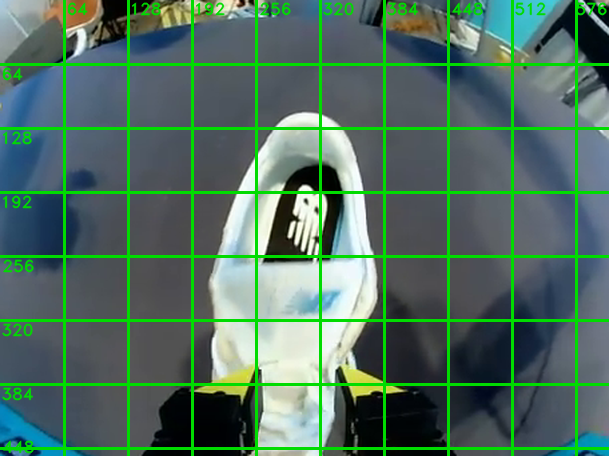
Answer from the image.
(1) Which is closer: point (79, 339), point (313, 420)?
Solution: Pretty sure it's point (313, 420).
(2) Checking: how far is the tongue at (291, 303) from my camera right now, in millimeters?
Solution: Around 153 millimeters.
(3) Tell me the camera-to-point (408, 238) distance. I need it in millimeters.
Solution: Roughly 267 millimeters from the viewpoint.
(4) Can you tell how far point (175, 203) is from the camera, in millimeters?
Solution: Estimated at 268 millimeters.
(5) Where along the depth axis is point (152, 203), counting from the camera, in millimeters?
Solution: Around 267 millimeters.
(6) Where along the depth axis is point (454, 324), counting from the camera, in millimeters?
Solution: That's 245 millimeters.
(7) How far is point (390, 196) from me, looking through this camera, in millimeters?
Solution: Point (390, 196) sits about 277 millimeters away.
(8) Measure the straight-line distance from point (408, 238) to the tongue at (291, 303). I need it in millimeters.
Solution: That's roughly 161 millimeters.
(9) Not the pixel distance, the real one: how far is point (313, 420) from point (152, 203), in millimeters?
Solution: Somewhere around 253 millimeters.
